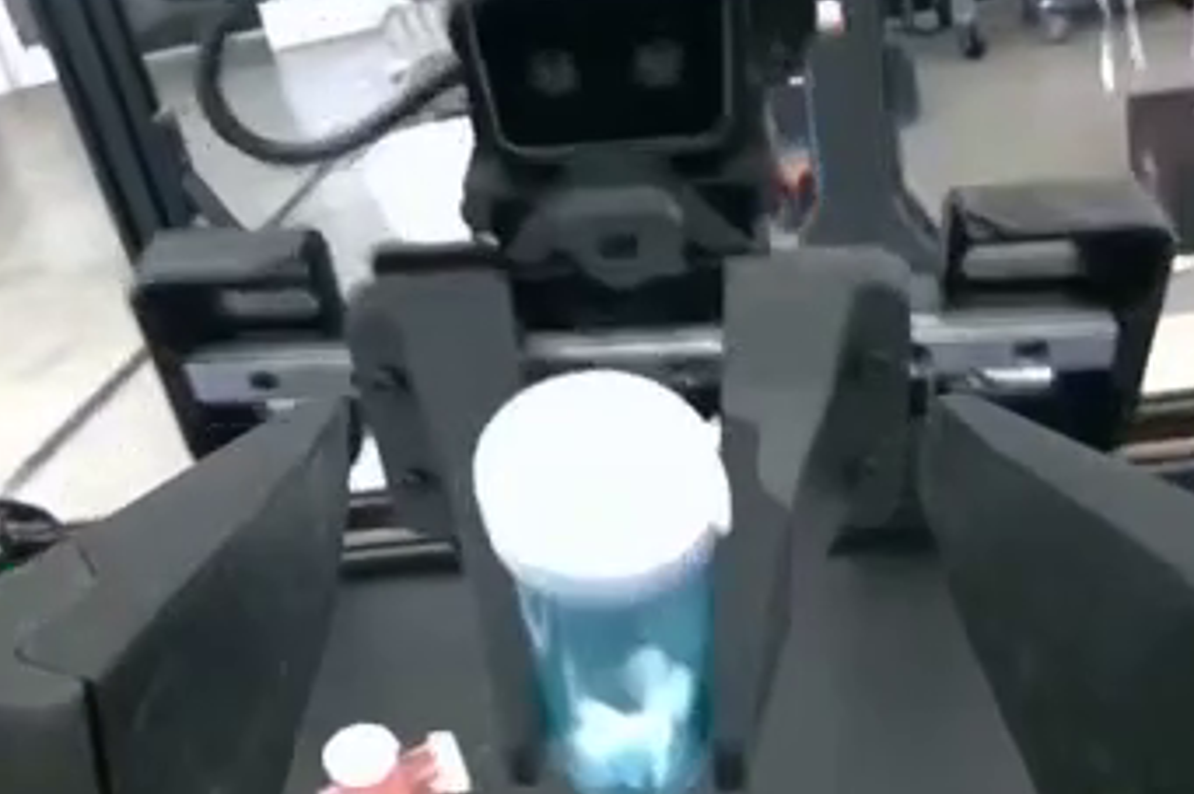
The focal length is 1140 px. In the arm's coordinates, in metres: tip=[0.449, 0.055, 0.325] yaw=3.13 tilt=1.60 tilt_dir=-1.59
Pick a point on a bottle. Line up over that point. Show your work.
Bottle: pixel (604, 557)
Going straight down, the gripper lands at: (662, 565)
Error right in the picture ≈ -0.005 m
Error up in the picture ≈ 0.004 m
Picture right, in the arm's axes = (cos(yaw), sin(yaw)) = (cos(3.13), sin(3.13)) = (-1.000, 0.012)
Picture up, in the arm's axes = (-sin(yaw), cos(yaw)) = (-0.012, -1.000)
Move = error right · picture right + error up · picture up = -0.005 · (-1.000, 0.012) + 0.004 · (-0.012, -1.000) = (0.005, -0.004) m
Goal = tip + move = (0.449, 0.055) + (0.005, -0.004) = (0.454, 0.051) m
Distance to move = √(0.005² + (-0.004)²) = 0.006 m
Lined up already (within 0.02 m)? 0.006 < 0.02, so yes
